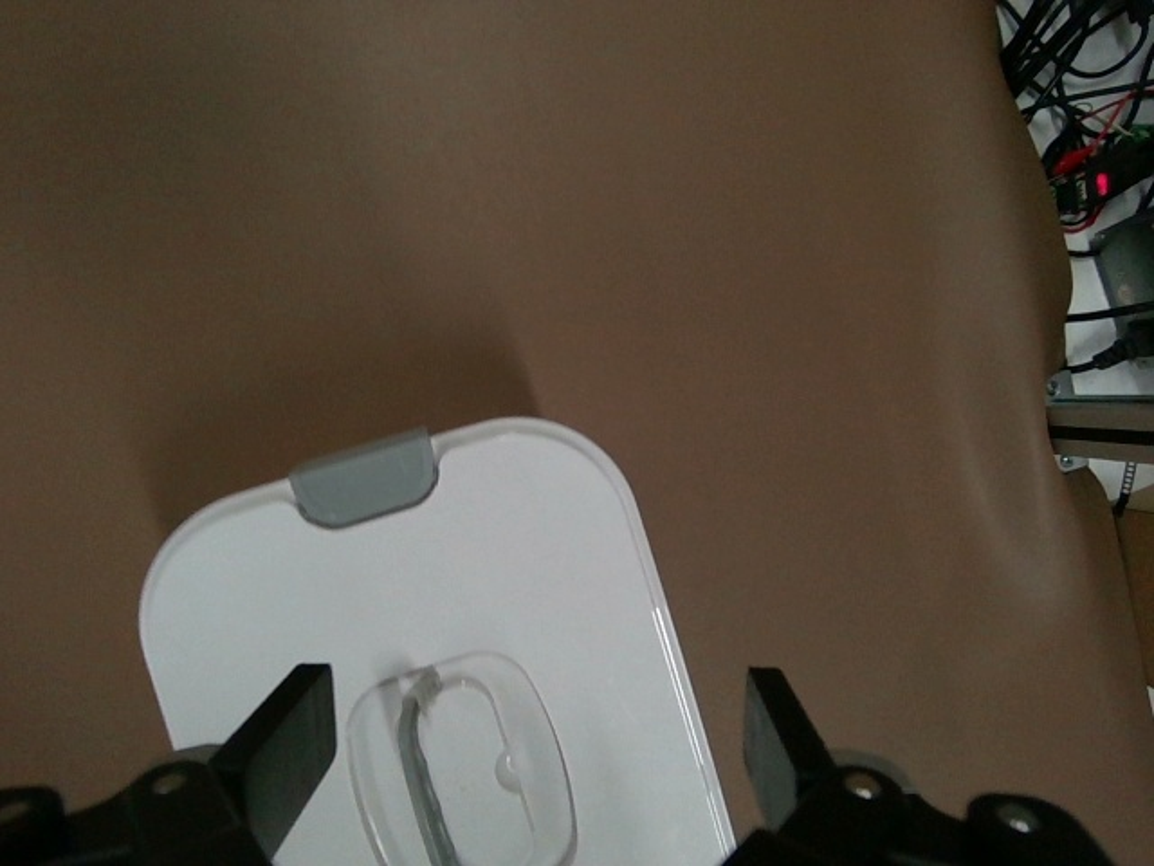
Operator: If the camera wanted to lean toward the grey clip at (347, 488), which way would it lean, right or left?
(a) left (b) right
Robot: a
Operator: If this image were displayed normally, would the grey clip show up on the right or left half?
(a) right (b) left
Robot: b
